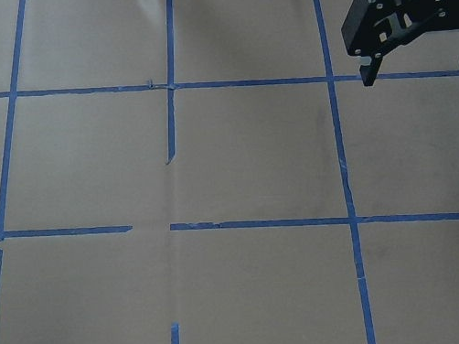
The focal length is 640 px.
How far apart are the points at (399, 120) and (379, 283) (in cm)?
26.4
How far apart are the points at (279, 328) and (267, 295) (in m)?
0.05
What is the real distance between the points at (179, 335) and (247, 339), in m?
0.09
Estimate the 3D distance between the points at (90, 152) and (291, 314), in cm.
37.1
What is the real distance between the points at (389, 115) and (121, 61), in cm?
41.7
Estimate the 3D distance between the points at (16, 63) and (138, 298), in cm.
44.8
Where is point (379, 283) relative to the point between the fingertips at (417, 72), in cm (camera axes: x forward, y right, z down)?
26.3, 5.7, 20.7
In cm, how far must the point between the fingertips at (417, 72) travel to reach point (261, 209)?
34.8
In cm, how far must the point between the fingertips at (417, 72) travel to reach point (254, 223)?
34.9
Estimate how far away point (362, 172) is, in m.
0.90
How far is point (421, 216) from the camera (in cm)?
86.9
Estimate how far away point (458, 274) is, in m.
0.83
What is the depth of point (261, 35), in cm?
101.3
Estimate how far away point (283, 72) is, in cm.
98.1
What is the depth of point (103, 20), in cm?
104.3
